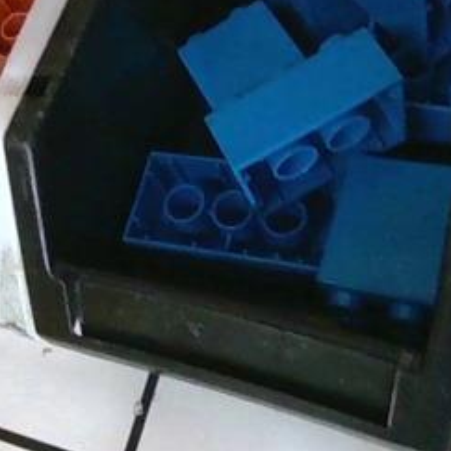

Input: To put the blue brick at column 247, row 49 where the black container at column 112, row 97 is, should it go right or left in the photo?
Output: left
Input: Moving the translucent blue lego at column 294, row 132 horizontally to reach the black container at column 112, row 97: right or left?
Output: left
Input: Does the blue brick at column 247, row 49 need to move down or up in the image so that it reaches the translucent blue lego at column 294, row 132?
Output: down
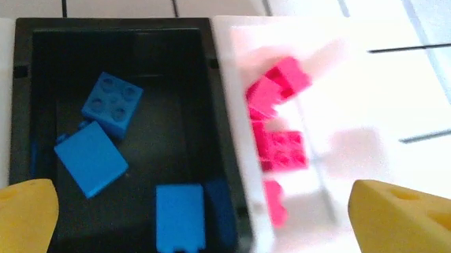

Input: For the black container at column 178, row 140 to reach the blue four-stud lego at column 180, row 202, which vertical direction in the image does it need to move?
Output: down
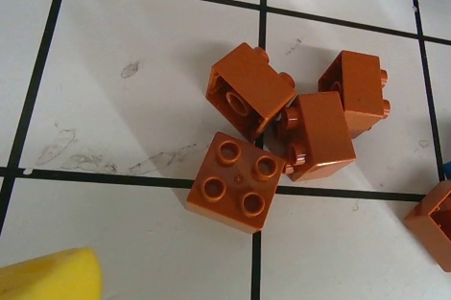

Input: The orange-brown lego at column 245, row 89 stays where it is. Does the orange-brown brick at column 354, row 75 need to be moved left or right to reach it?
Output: left
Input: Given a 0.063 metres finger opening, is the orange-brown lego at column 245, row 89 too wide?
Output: no
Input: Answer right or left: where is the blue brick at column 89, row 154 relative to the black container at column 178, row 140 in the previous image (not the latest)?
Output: left
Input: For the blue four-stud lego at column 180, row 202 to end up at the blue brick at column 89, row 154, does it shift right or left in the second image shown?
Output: left
